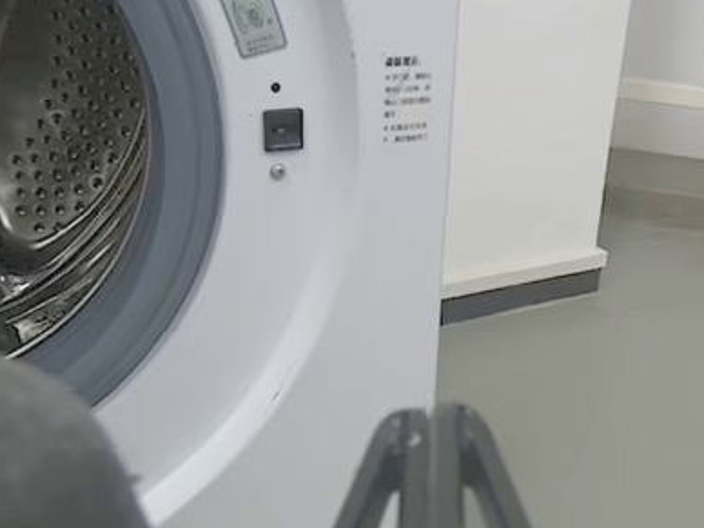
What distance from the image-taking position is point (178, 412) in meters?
0.534

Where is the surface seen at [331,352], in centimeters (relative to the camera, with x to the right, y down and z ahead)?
(-1.2, 5.4, 54.1)

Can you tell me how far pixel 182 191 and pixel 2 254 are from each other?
10.9cm

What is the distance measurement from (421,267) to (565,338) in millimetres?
766

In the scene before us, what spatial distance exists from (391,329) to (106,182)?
0.181 metres

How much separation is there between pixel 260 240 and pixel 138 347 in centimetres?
9.1

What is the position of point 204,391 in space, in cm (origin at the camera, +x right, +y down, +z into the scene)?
(-8.7, 7.6, 53.4)

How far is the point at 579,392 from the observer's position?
1114mm

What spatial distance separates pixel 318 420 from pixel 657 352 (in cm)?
79.6

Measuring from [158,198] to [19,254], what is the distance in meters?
0.086

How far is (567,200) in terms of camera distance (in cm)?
131.5

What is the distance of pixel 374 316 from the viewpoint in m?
0.540

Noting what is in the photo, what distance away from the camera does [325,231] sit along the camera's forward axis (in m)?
0.525

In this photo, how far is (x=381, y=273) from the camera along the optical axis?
532mm

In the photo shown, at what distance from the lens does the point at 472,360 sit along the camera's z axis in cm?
118.1

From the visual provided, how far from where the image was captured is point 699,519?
35.07 inches

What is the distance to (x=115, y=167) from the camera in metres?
0.511

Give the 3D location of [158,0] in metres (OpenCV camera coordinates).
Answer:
(-0.091, -0.124, 0.455)
